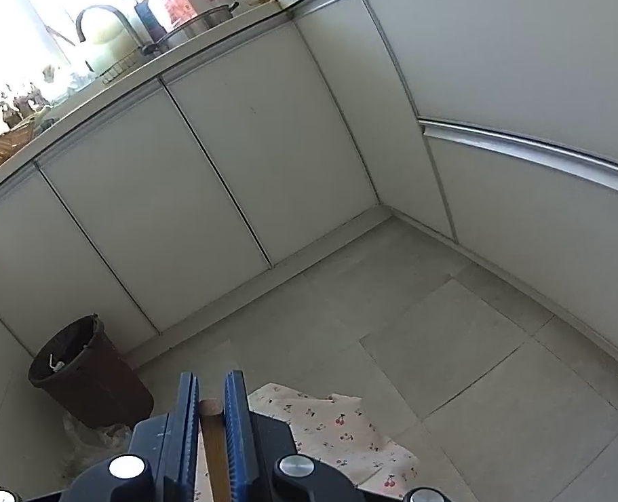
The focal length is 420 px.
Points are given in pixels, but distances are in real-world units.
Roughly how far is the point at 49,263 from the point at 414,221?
3.509ft

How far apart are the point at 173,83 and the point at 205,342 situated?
2.531 feet

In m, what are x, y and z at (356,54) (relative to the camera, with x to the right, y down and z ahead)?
(0.129, -0.451, 0.895)

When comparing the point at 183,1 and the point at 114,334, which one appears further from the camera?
the point at 183,1

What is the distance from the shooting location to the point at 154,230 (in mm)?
1102

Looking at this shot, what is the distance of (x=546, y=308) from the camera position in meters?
0.820

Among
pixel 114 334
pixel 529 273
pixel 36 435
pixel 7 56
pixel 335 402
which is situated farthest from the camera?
pixel 7 56

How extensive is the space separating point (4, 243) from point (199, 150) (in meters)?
0.615

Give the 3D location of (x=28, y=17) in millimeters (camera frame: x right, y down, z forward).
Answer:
(-1071, -1010, 1240)

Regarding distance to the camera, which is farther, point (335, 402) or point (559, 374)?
point (559, 374)

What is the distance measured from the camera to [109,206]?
3.380ft

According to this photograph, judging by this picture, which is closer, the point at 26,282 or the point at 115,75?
the point at 26,282

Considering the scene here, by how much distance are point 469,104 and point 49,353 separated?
3.889 feet

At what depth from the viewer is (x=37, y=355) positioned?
97.1 centimetres

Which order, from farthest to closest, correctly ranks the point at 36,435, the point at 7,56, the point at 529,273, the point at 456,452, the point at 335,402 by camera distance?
1. the point at 7,56
2. the point at 36,435
3. the point at 529,273
4. the point at 456,452
5. the point at 335,402

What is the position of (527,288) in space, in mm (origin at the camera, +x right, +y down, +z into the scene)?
(500, 72, 852)

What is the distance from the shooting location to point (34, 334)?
1.055 metres

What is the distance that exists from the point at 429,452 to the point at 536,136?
1.817ft

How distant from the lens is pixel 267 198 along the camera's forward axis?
1.195 meters

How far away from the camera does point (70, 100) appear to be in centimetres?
133.3

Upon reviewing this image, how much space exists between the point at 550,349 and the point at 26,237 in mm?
1317

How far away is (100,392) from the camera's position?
2.999 ft

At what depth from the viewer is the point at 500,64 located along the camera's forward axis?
53.7 centimetres
